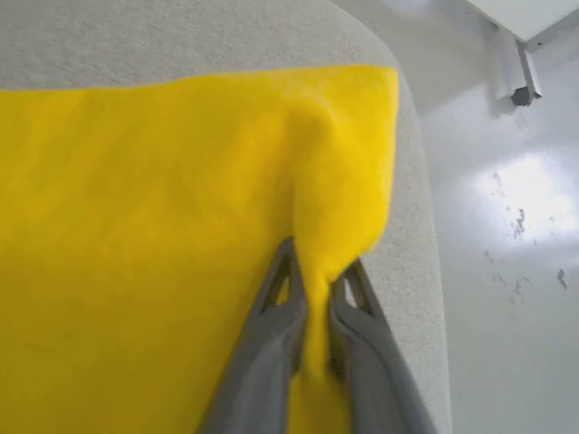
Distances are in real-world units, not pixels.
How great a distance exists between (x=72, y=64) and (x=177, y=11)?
8.0 centimetres

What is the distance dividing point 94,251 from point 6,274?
2.5 centimetres

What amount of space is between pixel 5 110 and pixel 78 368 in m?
0.09

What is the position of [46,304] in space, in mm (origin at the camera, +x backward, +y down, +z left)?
(-120, 24, 66)

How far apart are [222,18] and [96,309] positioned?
0.22 metres

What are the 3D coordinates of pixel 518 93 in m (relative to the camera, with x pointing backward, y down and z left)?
(-1.342, -0.390, -0.722)

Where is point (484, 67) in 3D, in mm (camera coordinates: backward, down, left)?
(-1281, -448, -585)

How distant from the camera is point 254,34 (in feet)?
0.95

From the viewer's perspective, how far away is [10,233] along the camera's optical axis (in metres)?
0.12

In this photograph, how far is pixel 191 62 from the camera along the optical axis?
25.1cm

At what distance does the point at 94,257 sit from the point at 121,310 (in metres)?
0.02

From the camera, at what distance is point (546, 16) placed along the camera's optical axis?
1211 millimetres

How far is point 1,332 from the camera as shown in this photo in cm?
12.1

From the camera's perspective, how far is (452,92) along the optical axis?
1143mm

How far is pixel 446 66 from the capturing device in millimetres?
1166

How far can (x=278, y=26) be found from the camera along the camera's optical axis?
30.9 centimetres

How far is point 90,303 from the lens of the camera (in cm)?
12.0
